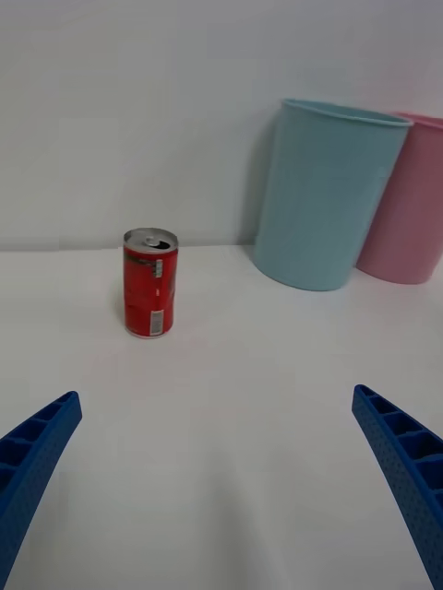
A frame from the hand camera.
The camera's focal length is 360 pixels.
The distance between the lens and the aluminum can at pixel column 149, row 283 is 34 cm.
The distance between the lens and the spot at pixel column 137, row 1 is 40 cm.
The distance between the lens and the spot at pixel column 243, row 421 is 29 cm.
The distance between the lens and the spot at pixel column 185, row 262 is 53 cm.
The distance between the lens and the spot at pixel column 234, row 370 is 34 cm.
